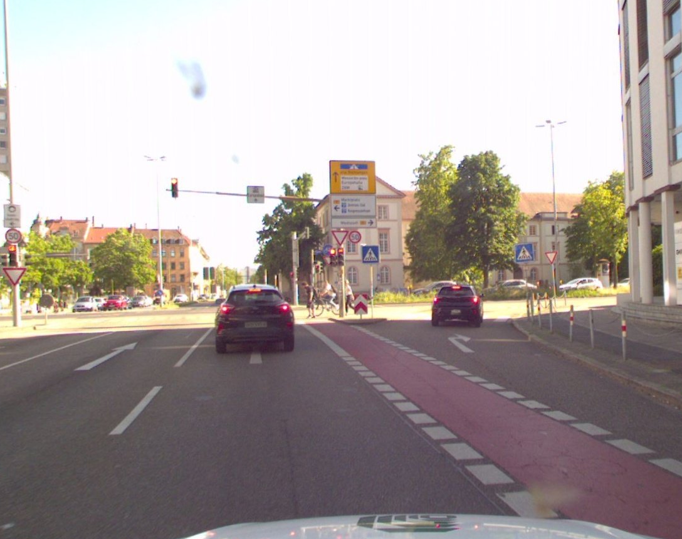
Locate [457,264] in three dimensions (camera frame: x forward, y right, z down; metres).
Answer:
(69.40, 13.80, -0.57)

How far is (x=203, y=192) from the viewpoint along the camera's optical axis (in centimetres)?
2659

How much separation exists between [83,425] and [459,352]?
8.48 meters

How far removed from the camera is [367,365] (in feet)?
37.5

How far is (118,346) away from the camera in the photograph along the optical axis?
637 inches

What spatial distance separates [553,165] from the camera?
48944mm

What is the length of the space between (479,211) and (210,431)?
203 ft

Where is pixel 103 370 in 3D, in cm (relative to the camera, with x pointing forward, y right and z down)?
(1150, -425, 183)

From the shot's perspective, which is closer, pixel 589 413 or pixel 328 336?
pixel 589 413

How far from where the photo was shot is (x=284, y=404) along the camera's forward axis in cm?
781

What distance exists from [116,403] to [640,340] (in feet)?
38.4

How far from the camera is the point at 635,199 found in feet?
68.2

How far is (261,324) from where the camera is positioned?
1356 centimetres

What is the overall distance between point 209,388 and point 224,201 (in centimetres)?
1833

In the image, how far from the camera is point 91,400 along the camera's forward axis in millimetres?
8542

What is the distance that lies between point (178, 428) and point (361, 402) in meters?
2.29

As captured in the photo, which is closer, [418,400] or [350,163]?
[418,400]

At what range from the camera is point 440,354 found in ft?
43.1

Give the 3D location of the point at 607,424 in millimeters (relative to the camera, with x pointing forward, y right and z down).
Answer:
(6365, 2940, 1681)

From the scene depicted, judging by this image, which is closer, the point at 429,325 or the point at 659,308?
the point at 659,308

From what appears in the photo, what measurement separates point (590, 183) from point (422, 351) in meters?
43.5

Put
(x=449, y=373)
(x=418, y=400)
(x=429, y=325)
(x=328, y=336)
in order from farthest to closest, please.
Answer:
(x=429, y=325) > (x=328, y=336) > (x=449, y=373) > (x=418, y=400)

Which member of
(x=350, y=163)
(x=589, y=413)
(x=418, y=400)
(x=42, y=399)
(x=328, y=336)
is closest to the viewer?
(x=589, y=413)
